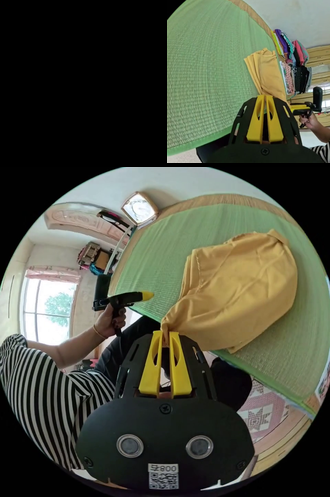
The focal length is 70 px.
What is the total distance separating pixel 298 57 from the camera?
0.785 meters

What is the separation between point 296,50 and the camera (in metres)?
0.801

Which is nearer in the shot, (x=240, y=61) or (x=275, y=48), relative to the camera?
(x=240, y=61)

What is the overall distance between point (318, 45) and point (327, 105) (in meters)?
1.101

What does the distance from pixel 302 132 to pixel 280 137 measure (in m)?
1.453

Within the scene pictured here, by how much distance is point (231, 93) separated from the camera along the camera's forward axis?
0.168 metres

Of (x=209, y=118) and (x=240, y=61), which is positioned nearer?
(x=209, y=118)

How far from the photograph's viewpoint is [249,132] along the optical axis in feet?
0.191

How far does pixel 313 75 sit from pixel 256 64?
48.09 inches

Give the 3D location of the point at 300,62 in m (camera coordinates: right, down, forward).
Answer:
(0.667, -0.298, 0.779)

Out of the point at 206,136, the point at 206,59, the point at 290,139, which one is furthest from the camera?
the point at 206,59

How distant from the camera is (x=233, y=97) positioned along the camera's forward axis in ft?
0.554

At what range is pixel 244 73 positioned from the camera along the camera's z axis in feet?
0.708

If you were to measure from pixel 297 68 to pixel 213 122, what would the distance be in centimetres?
94.7

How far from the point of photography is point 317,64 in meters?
0.806

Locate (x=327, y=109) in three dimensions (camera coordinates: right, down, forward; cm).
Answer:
(127.8, 38.2, 59.2)

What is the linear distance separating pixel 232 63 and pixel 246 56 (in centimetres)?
6.9

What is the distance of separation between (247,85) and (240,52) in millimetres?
110

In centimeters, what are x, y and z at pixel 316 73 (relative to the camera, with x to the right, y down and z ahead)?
(109.9, -20.7, 82.3)

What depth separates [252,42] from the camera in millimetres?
294

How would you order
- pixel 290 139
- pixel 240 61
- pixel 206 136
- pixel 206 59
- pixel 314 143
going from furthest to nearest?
1. pixel 314 143
2. pixel 240 61
3. pixel 206 59
4. pixel 206 136
5. pixel 290 139

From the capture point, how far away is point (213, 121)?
0.392 feet

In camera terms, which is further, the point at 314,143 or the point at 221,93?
the point at 314,143
